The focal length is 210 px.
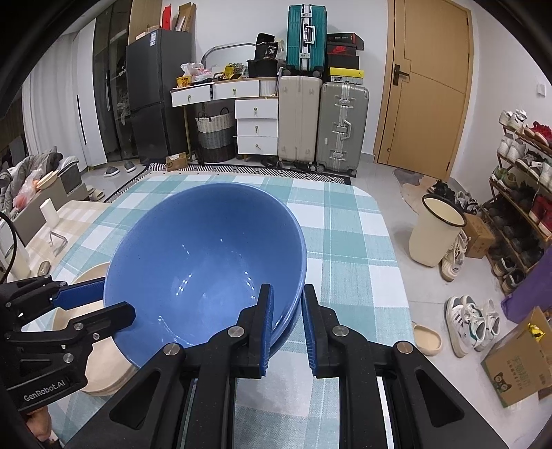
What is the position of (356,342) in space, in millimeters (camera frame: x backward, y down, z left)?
(-72, 41, -27)

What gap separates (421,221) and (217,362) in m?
1.102

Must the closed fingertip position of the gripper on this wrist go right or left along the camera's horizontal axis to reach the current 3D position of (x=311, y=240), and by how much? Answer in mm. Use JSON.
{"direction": "right", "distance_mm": 44}

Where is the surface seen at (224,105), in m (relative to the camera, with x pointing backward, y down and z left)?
(-1.771, -1.334, 0.624)

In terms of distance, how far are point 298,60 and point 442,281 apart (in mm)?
1802

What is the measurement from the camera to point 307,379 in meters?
0.199

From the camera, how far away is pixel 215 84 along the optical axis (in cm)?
139.1

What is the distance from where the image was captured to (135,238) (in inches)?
6.80

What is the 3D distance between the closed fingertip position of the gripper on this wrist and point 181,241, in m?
0.144

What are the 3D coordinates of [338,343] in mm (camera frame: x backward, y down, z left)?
(-74, 42, -21)

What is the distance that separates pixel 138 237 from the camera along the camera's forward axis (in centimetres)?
17.6

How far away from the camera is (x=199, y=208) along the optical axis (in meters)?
0.209

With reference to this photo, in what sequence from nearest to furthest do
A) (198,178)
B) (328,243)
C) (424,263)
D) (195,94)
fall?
(328,243), (198,178), (424,263), (195,94)

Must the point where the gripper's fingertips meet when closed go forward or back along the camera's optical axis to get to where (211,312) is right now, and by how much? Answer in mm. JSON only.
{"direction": "forward", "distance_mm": 64}

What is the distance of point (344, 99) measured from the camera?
1.314m

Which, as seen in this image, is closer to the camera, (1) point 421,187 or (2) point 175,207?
(2) point 175,207

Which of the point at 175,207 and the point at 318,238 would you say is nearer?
the point at 175,207

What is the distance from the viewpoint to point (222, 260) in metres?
0.217

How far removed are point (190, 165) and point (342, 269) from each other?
2.065 meters

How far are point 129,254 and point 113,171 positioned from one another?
284.7cm

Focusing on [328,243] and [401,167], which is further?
[401,167]

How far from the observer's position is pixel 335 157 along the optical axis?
1643 millimetres

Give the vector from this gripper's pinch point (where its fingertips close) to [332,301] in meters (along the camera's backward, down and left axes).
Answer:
(-0.150, 0.052, -0.063)

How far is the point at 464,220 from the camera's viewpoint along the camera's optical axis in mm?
788

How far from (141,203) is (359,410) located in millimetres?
592

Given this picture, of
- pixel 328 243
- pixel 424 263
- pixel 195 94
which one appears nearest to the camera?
pixel 328 243

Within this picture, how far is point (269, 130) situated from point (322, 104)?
499 mm
